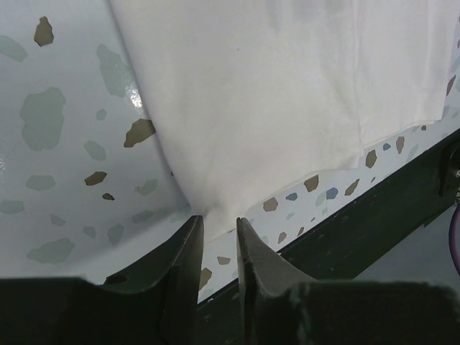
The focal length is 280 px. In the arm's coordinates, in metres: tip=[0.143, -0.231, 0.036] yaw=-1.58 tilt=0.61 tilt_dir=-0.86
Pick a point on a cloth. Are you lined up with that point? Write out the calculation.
Cloth: at (266, 93)
Where the gripper would land, going straight down: (201, 200)
Offset right in the picture ≈ 0.046 m
Offset up in the picture ≈ 0.057 m
Picture right, in the arm's axes = (cos(yaw), sin(yaw)) = (cos(-1.58), sin(-1.58)) = (-0.009, -1.000)
Picture up, in the arm's axes = (-sin(yaw), cos(yaw)) = (1.000, -0.009)
Move = offset right × picture right + offset up × picture up = 0.046 × (-0.009, -1.000) + 0.057 × (1.000, -0.009) = (0.057, -0.047) m
Goal = tip + move = (0.143, -0.231) + (0.057, -0.047) = (0.200, -0.278) m
Length of the move = √(0.057² + (-0.047)²) = 0.074 m
Lined up (within 0.02 m)? 0.074 ≥ 0.02, so no
